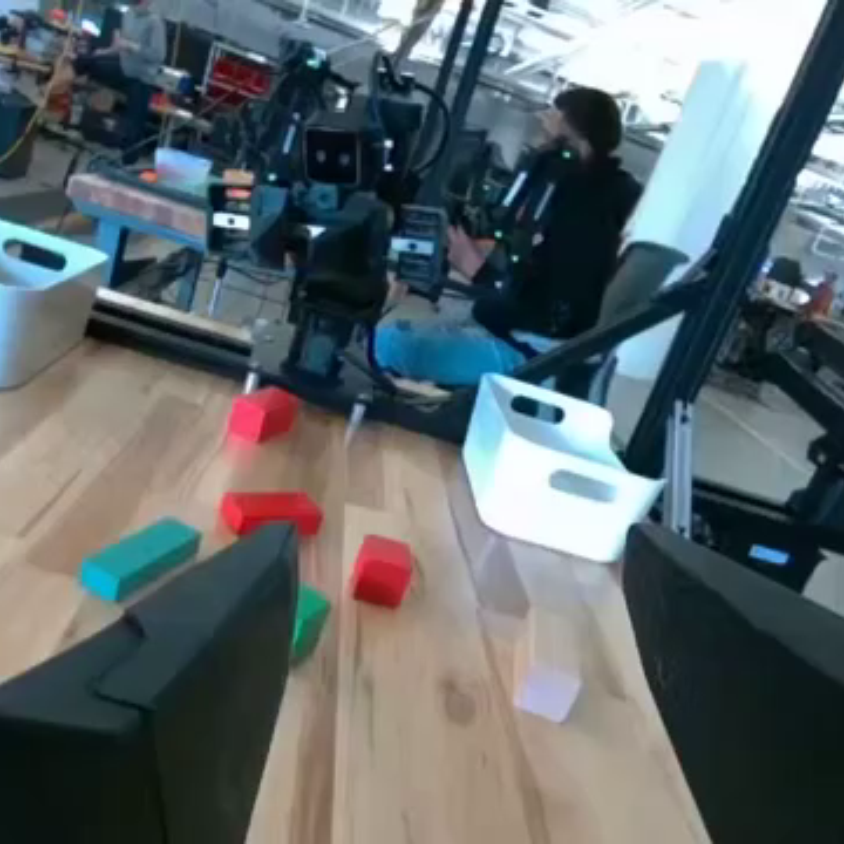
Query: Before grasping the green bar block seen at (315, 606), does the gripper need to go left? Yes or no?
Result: yes
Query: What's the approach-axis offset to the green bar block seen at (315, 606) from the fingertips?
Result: About 0.237 m.
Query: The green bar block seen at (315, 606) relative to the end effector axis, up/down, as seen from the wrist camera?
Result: Just 0.161 m down.
